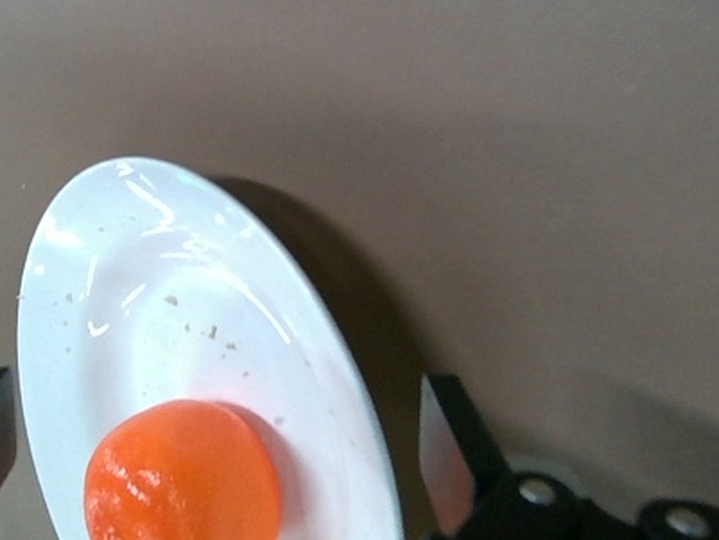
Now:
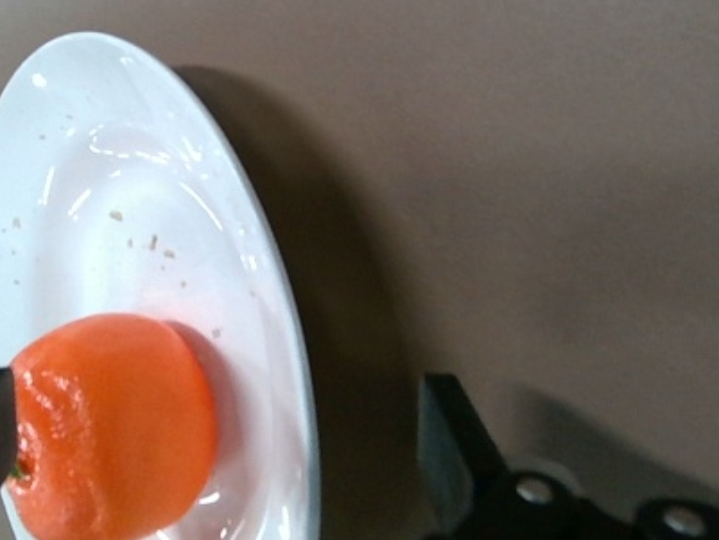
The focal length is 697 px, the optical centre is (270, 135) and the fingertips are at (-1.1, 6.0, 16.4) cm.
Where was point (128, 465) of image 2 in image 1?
out of view
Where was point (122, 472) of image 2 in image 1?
out of view
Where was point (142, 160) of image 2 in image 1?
[201, 260]
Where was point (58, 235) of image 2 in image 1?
[111, 311]
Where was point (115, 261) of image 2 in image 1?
[171, 341]
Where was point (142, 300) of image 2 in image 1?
[202, 382]
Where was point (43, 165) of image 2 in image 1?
[99, 252]
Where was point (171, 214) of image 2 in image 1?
[231, 310]
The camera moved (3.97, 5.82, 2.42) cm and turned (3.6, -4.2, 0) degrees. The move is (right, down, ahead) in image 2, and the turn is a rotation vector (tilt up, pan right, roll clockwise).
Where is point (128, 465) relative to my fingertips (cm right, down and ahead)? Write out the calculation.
Same point in image 1: out of view, so can't triangulate
Estimated depth ≈ 19.8 cm
Right of the camera = (x - centre x) · depth / focal length = (128 - 270) · 19.8 / 697 = -4.0 cm
Down from the camera = (y - centre y) · depth / focal length = (465 - 135) · 19.8 / 697 = 9.4 cm
Offset = (right, down, depth) - fingertips = (-4.0, 9.4, 19.8) - (-1.1, 6.0, 16.4) = (-2.9, 3.4, 3.4) cm
If I closed now, would that point be between the fingertips? no
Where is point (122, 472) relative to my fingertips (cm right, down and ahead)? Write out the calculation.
Same point in image 1: out of view, so can't triangulate
Estimated depth ≈ 19.7 cm
Right of the camera = (x - centre x) · depth / focal length = (122 - 270) · 19.7 / 697 = -4.2 cm
Down from the camera = (y - centre y) · depth / focal length = (472 - 135) · 19.7 / 697 = 9.5 cm
Offset = (right, down, depth) - fingertips = (-4.2, 9.5, 19.7) - (-1.1, 6.0, 16.4) = (-3.1, 3.5, 3.3) cm
If I closed now, would that point be between the fingertips? no
